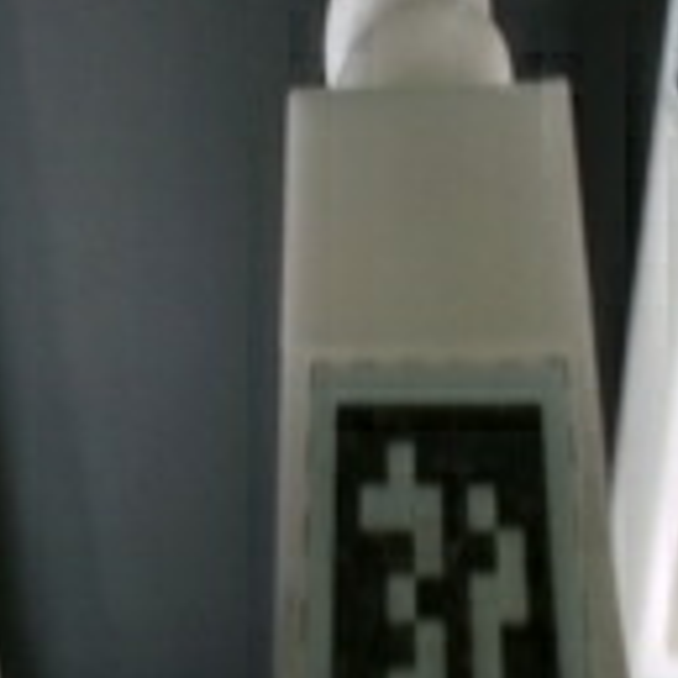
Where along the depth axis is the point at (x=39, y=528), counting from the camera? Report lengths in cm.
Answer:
It's about 22.2 cm away.
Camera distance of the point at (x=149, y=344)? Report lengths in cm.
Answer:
Approximately 20.4 cm.
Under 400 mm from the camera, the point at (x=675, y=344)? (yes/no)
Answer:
yes
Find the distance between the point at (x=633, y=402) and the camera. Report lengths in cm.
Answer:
The camera is 18.6 cm from the point at (x=633, y=402).
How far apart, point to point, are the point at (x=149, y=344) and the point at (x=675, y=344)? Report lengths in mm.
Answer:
approx 120 mm
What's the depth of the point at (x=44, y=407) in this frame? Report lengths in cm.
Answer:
21.2 cm, roughly.
